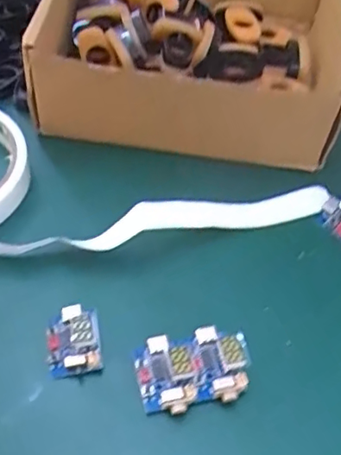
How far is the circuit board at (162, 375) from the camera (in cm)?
24.0
